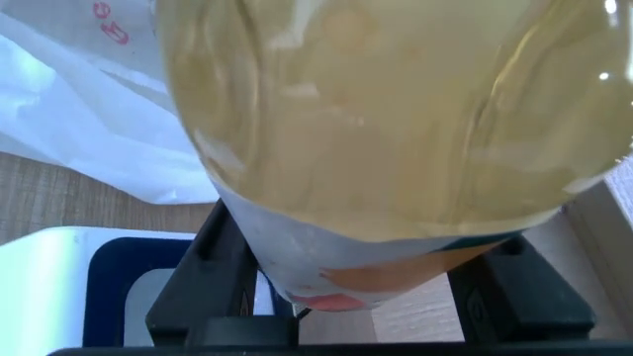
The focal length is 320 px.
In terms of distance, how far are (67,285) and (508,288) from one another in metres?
0.118

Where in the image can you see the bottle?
(397, 129)

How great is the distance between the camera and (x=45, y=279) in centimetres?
9.3

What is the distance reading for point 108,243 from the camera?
108 millimetres

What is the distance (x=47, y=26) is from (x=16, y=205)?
102mm

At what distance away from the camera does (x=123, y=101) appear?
0.630ft

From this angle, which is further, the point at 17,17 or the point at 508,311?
the point at 17,17

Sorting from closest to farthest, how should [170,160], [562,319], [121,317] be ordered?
[562,319] → [121,317] → [170,160]

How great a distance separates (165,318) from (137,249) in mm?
59

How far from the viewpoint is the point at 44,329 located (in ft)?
0.286

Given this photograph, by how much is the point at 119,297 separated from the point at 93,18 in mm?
180

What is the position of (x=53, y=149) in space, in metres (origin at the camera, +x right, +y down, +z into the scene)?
(-0.094, -0.009, 0.114)

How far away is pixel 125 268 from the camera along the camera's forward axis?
110 millimetres

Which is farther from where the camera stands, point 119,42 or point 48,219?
point 119,42

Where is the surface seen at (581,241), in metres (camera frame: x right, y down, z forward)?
(0.179, 0.045, 0.215)

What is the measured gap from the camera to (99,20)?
0.201 meters

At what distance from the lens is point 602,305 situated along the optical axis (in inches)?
8.00

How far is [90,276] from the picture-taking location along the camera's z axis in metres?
0.101
